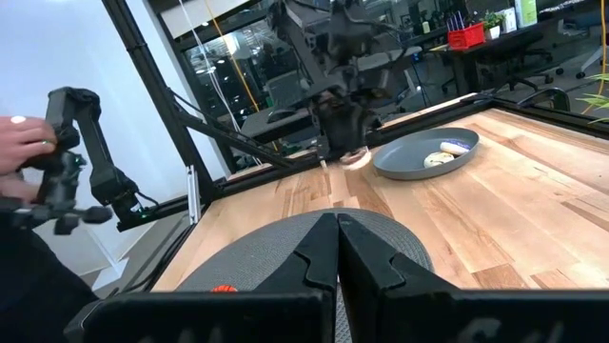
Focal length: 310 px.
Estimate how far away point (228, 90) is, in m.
3.79
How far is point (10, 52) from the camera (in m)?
2.29
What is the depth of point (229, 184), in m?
0.82
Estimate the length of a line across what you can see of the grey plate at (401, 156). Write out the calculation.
Actual size ≈ 18.6 cm
Edges: (374, 166), (477, 143)
Size in the image = √((477 - 374)² + (166 - 143)²) = 106 px
